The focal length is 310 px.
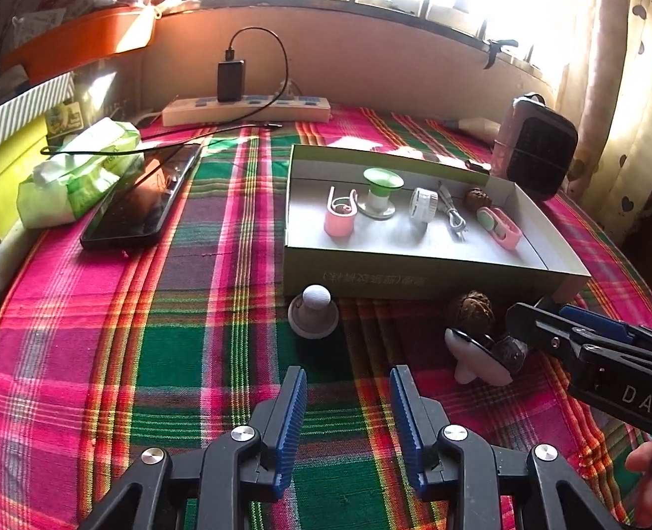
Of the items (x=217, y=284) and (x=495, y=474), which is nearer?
(x=495, y=474)

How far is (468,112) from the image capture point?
56.3 centimetres

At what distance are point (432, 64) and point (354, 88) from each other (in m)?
0.170

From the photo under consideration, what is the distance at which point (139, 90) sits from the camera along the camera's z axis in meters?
0.432

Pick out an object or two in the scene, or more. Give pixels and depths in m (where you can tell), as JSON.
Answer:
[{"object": "green wipes pack", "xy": [79, 177]}, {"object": "shallow green-sided box", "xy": [427, 277], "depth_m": 0.168}, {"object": "black phone", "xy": [144, 202], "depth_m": 0.218}, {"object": "loose walnut", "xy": [472, 309], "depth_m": 0.148}]

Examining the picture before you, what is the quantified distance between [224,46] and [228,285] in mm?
515

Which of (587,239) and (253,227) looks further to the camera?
(587,239)

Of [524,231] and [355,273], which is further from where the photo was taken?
[524,231]

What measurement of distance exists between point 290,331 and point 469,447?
112 millimetres

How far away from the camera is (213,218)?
0.736ft

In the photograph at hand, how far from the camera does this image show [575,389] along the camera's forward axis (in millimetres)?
74

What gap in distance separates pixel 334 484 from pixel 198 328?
105mm

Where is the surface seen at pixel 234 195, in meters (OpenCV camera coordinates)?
(-0.078, -0.059, 0.248)

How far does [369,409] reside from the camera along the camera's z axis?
131mm

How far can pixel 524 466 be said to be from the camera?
0.055 meters

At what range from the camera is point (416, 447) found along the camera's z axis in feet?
0.218

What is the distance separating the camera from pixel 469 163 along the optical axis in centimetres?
38.8

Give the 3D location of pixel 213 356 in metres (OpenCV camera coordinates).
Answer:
(-0.057, 0.045, 0.143)
